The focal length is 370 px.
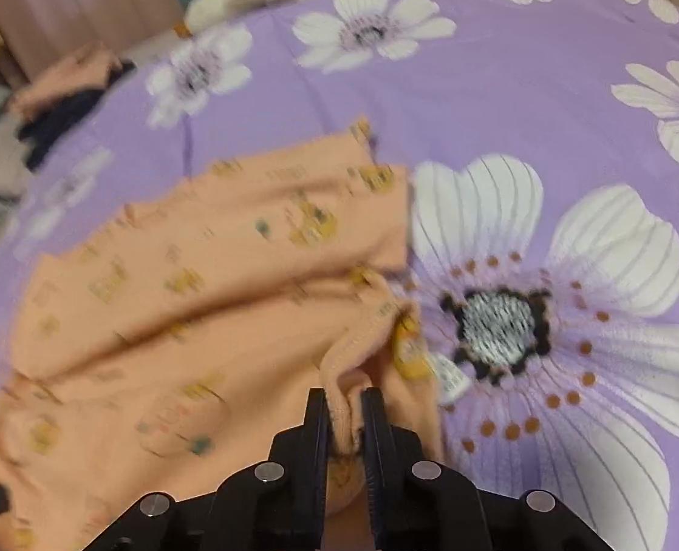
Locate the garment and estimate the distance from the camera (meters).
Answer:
(199, 306), 0.194 meters

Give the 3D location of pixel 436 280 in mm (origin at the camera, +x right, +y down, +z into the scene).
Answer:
(45, 2, 172)

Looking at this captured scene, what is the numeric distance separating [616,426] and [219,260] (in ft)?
0.691

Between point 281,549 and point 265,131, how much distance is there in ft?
1.167

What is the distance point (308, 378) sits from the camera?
0.507ft

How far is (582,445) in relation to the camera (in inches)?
4.05

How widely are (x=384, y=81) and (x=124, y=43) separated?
4.563 ft

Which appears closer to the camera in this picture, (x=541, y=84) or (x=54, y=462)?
(x=54, y=462)

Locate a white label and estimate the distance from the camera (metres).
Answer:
(450, 377), 0.140 metres

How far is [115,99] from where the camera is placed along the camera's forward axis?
605 millimetres

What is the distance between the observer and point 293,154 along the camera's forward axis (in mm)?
288

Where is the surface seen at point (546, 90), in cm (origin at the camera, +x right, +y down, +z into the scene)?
(17.5, -16.3, 25.8)

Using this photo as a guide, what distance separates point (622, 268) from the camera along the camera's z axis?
5.55 inches

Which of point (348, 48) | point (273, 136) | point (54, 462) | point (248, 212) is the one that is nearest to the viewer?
point (54, 462)

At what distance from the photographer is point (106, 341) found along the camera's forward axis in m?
0.205

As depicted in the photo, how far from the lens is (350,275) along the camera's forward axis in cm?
18.0

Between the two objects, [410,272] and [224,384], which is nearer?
[224,384]

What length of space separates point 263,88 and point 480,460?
1.580ft

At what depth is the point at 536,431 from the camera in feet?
0.370
